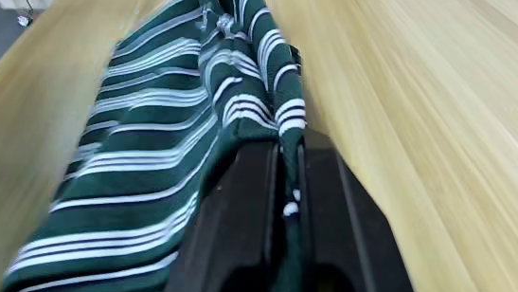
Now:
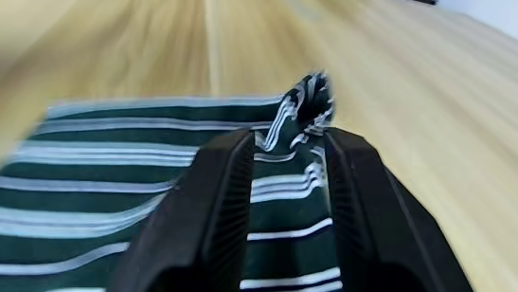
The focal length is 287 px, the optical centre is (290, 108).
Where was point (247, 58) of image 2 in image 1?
out of view
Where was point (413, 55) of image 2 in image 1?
out of view
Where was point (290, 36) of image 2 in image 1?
out of view
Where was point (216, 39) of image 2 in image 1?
out of view
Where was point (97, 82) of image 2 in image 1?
hidden
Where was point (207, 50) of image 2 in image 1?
out of view
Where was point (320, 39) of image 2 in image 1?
out of view
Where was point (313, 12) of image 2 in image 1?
out of view
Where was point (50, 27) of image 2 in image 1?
out of view
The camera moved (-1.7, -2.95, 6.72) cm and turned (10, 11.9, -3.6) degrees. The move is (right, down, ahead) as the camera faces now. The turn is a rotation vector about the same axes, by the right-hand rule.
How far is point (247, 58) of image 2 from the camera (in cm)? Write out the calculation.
Same point in image 1: out of view, so can't triangulate
Depth ~ 31.6 cm
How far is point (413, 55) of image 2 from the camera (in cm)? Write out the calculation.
Same point in image 1: out of view, so can't triangulate
Depth ~ 47.2 cm
